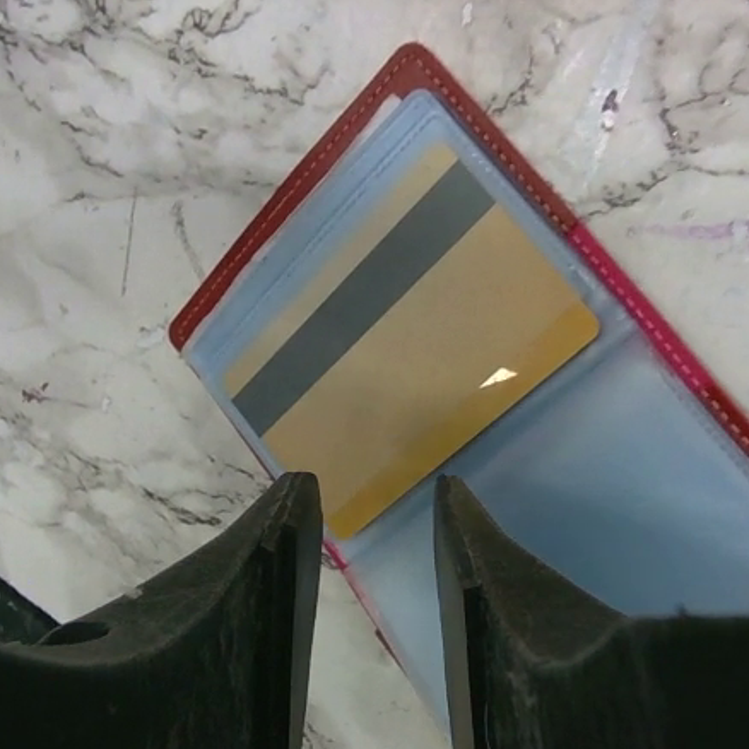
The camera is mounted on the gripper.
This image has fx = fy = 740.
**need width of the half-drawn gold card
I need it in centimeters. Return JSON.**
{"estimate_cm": 5.6}

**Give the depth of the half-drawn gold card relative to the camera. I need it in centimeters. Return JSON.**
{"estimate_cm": 17.2}

